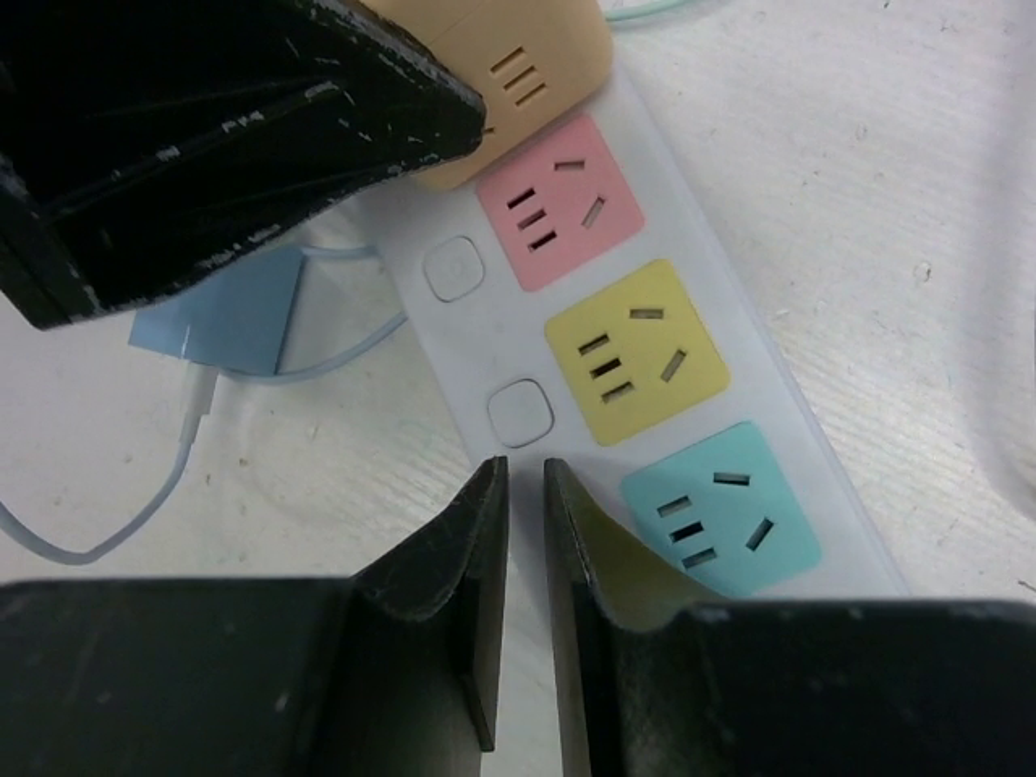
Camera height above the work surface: 18.1 cm
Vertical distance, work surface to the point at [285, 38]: 10.6 cm
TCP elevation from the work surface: 3.7 cm
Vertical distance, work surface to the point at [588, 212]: 3.7 cm
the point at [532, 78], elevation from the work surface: 5.7 cm
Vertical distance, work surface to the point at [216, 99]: 10.7 cm
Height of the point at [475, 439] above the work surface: 3.2 cm
